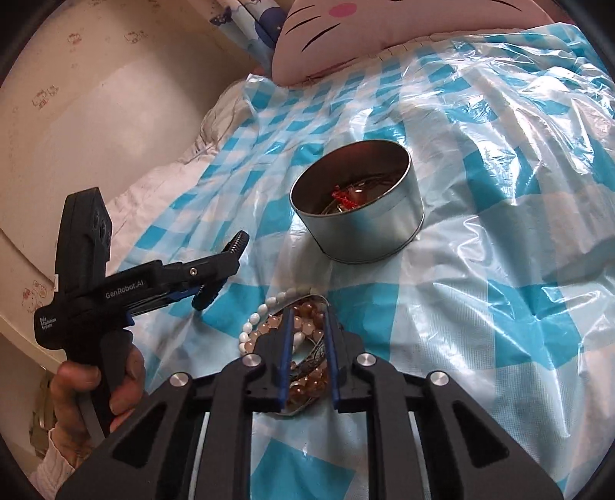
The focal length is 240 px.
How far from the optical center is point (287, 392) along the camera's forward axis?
0.07 m

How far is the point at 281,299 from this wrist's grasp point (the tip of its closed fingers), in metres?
0.06

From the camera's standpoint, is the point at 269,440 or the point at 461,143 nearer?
the point at 269,440

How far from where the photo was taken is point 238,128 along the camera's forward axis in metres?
0.58

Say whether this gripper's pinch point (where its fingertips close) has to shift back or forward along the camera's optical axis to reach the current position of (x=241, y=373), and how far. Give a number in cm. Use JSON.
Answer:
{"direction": "back", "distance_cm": 5.8}

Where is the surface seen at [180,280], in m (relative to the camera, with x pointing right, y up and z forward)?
(-0.084, -0.015, 0.139)

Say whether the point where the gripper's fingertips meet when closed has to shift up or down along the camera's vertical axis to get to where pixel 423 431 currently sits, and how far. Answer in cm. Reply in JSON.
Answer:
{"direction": "down", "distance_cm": 2.2}

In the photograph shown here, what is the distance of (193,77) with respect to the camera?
2.514ft

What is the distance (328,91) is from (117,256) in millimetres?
673

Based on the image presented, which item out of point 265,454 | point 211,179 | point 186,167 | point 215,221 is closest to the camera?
point 265,454

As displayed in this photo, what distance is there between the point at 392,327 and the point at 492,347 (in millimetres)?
58

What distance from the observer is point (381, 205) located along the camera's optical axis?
0.13 metres

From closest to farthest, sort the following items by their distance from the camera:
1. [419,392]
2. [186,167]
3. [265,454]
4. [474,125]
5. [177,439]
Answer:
[177,439] < [419,392] < [265,454] < [474,125] < [186,167]

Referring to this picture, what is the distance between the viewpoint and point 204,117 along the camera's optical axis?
2.752ft

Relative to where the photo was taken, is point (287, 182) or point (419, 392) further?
point (287, 182)

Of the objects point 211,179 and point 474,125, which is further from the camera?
point 211,179

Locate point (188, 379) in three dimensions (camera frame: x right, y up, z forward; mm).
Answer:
(-41, -41, 66)

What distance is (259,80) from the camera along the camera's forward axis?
588 millimetres

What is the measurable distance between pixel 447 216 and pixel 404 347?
0.10m

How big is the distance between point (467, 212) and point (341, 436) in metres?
0.16

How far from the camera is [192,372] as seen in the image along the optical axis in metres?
0.15

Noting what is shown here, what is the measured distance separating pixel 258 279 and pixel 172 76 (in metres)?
1.11

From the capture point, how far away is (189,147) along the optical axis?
2.616 ft

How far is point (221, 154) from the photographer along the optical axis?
1.743ft

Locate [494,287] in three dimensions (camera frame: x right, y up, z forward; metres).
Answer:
(0.101, -0.016, 0.100)

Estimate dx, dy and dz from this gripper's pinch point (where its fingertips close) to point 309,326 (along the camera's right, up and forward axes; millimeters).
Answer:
(-1, -7, 20)

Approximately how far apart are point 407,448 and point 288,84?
100.0 cm
